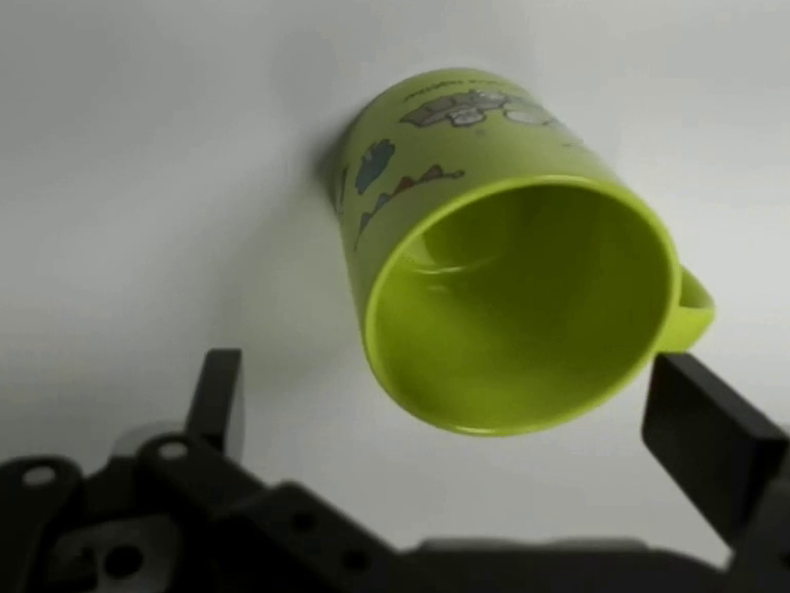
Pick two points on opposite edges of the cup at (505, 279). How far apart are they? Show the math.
True size ≈ 12.1 cm
Edge pixels: (386, 92), (589, 409)
Apparent size = sqrt((589 - 386)^2 + (409 - 92)^2) = 376 px
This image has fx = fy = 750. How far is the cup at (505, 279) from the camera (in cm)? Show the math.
Distance = focal length * true size / apparent size = 750 * 12.1 / 376 = 24.1 cm
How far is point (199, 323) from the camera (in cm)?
30.9
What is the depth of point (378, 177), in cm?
22.6
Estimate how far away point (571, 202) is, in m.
0.250
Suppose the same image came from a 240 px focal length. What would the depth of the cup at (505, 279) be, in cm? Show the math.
Distance = focal length * true size / apparent size = 240 * 12.1 / 376 = 7.7 cm
